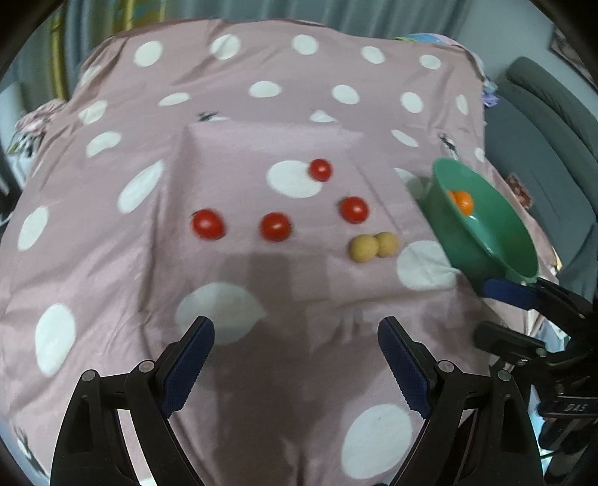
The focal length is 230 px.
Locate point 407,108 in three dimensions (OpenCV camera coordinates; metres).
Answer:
(0.304, -0.400, 0.482)

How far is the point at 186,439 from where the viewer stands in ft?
0.333

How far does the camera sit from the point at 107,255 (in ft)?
0.514

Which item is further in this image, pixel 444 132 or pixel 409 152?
pixel 444 132

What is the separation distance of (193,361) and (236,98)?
0.484m

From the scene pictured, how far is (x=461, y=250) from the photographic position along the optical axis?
0.622ft

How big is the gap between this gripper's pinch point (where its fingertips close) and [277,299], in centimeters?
5.7

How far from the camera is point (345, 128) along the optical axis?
319mm

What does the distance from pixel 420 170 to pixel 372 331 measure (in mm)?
338

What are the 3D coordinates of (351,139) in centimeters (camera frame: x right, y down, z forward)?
(8.4, -17.8, 31.6)

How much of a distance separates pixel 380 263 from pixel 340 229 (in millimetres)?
56

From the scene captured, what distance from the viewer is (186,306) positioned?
0.153m

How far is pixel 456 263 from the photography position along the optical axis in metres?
0.201

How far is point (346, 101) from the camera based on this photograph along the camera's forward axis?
458 millimetres

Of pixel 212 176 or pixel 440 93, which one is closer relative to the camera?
pixel 212 176

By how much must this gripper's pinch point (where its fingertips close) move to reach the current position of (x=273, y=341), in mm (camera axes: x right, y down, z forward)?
(-15, 21, 10)

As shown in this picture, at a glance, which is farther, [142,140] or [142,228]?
[142,140]

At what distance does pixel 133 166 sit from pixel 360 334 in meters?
0.316

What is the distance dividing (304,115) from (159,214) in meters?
0.325

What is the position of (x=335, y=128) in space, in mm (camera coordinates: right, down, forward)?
(60, -195, 314)

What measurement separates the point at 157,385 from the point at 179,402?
1.1 cm

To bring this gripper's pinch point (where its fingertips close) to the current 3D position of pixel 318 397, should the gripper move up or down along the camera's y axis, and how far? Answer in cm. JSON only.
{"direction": "down", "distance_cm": 6.2}

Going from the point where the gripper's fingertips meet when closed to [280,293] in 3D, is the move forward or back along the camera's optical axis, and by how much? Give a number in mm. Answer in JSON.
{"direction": "forward", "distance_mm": 58}

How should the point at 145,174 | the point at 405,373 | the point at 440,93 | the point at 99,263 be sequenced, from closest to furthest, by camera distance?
the point at 405,373, the point at 99,263, the point at 145,174, the point at 440,93

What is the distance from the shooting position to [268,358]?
13.6cm

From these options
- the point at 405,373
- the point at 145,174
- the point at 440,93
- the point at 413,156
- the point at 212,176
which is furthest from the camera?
the point at 440,93

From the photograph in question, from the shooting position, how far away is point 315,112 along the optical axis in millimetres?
380
